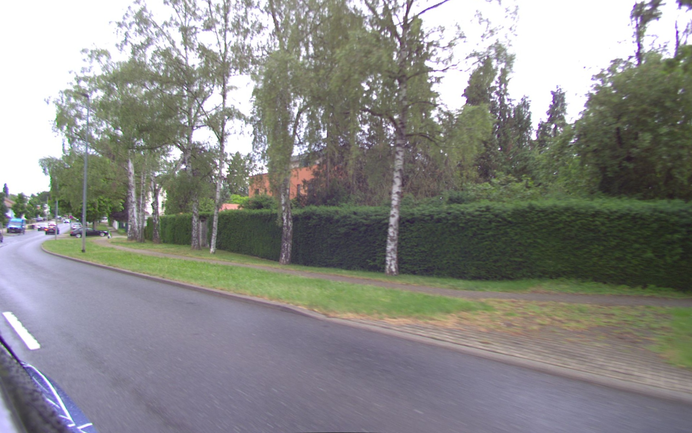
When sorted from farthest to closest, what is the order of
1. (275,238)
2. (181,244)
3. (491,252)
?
(181,244)
(275,238)
(491,252)

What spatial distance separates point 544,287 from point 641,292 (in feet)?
7.04

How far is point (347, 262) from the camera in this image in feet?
53.2

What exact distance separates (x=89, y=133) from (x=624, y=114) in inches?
1338

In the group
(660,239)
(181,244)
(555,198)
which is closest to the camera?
(660,239)

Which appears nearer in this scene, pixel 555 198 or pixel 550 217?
pixel 550 217

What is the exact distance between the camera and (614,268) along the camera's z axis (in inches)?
398

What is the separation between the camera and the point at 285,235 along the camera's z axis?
1937 cm

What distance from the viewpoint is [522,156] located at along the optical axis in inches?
1299

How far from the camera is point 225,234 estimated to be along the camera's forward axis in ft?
78.1

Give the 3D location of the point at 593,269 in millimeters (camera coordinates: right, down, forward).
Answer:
(7354, 1527, 10469)

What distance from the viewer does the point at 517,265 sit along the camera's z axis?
1168 centimetres

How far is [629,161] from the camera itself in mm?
12695

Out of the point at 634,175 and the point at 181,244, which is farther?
the point at 181,244

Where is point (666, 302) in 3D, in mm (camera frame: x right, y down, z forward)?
(7226, 1866, 7963)

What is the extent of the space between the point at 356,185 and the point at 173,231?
19.1 m

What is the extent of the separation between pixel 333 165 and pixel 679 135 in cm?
1774

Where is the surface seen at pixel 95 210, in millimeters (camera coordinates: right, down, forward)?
(-35833, -728, 52585)

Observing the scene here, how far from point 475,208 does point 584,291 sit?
457 cm

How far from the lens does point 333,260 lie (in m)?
16.8

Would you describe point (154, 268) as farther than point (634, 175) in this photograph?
No

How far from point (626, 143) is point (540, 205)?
4525mm

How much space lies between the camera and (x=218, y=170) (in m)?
22.3
